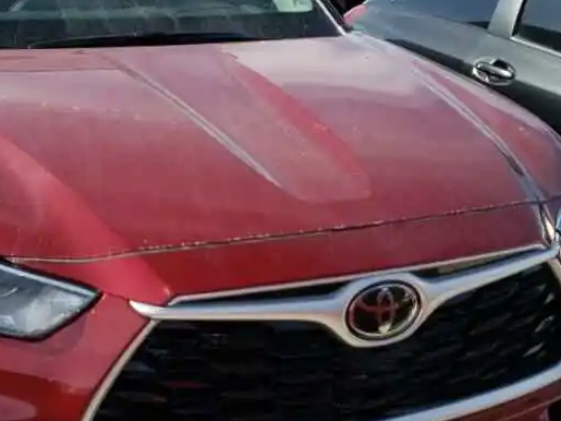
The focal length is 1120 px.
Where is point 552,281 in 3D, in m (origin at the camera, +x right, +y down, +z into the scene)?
(0.59, 0.16, 2.47)

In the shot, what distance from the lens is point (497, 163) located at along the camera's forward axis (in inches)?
103

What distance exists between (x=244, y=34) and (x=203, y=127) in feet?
3.00

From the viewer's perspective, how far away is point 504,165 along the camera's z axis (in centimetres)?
263

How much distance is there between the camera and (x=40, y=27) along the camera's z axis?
319 centimetres

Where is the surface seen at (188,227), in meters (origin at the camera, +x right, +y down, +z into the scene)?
(-0.18, 0.03, 2.16)

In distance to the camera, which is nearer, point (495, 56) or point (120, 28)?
point (120, 28)

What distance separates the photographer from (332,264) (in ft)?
7.08

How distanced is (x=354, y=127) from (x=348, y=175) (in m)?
0.30

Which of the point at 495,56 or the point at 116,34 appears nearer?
the point at 116,34

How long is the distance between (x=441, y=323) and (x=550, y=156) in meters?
0.73

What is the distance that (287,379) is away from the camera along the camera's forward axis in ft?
7.01

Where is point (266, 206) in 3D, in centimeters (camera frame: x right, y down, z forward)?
(-3, -1, 225)

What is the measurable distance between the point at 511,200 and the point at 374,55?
100 cm

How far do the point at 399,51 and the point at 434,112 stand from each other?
26.1 inches

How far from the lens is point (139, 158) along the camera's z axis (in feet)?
7.83

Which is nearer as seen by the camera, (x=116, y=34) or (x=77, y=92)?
(x=77, y=92)

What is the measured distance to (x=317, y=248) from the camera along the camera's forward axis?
2175mm

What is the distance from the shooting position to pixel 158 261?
209cm

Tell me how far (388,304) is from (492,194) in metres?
0.45

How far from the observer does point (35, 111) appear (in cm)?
257

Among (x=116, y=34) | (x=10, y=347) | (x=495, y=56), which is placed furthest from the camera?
(x=495, y=56)

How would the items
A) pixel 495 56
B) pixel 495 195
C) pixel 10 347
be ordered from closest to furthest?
pixel 10 347 → pixel 495 195 → pixel 495 56
